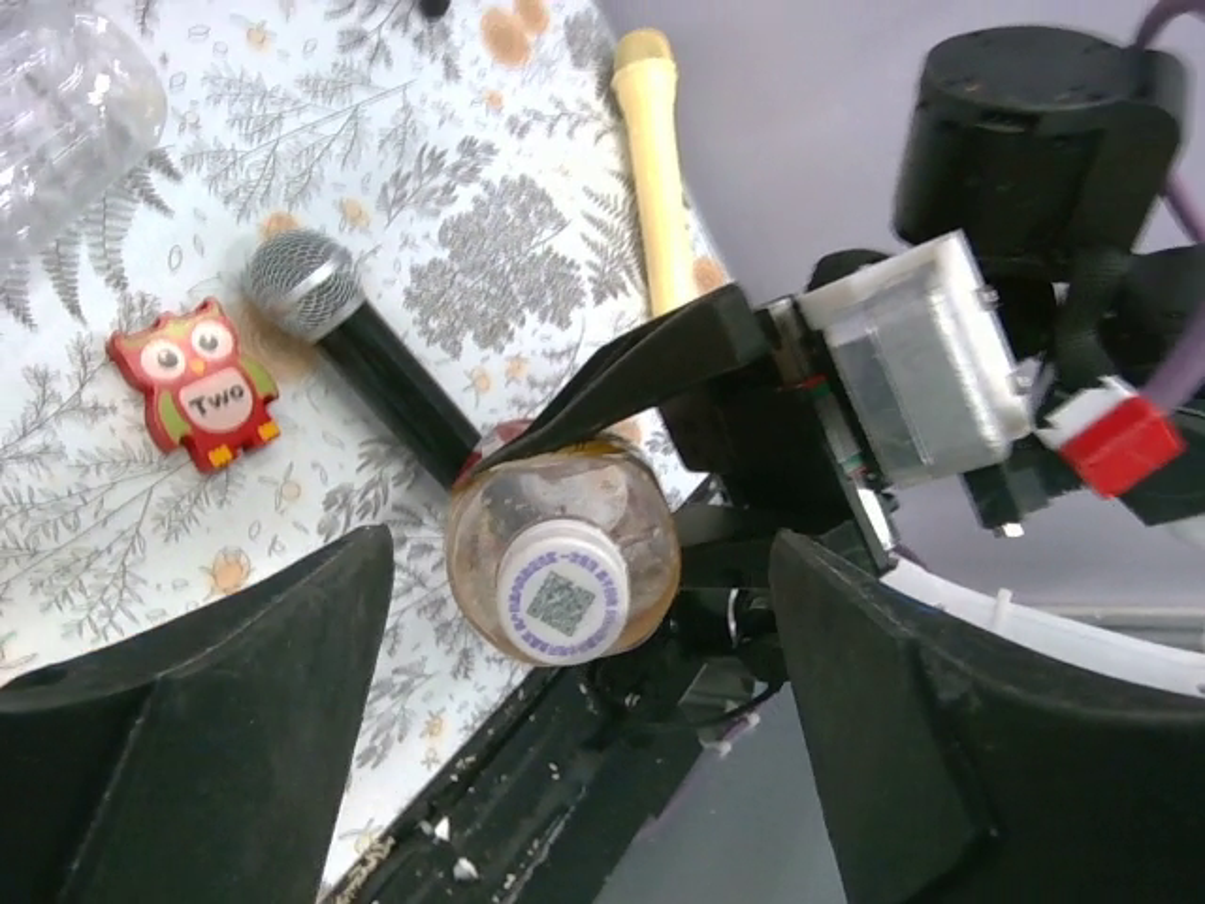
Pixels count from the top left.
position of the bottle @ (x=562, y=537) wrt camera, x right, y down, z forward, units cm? (-0.6, 1.7, 16.2)
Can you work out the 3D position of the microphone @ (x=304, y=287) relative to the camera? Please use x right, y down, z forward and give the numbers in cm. (-12.9, -7.8, 33.4)
